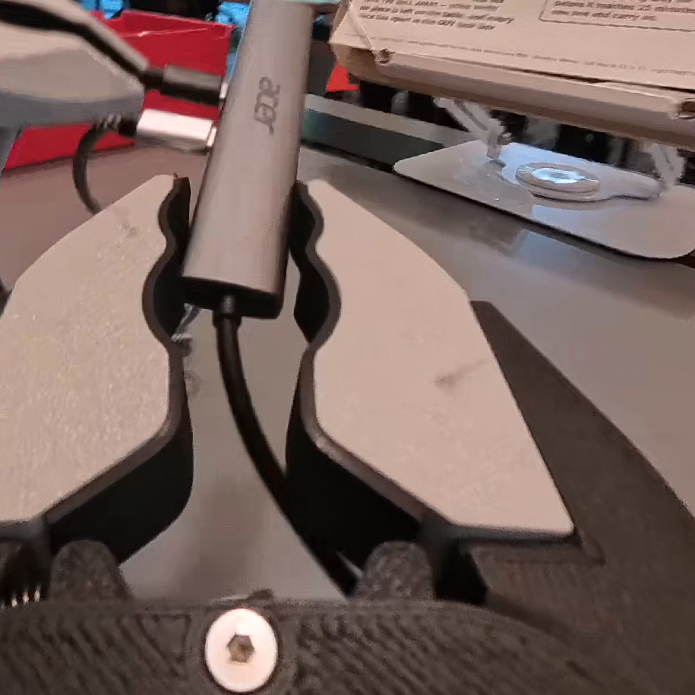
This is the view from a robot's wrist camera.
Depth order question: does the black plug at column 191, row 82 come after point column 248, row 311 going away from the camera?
Yes
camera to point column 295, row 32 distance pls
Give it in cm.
Around 16.4 cm
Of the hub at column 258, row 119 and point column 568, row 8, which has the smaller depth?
The hub at column 258, row 119
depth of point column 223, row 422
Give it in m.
Around 0.252 m
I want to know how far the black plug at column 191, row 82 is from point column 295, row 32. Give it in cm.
Around 4.0 cm
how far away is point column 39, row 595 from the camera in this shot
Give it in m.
Around 0.068 m
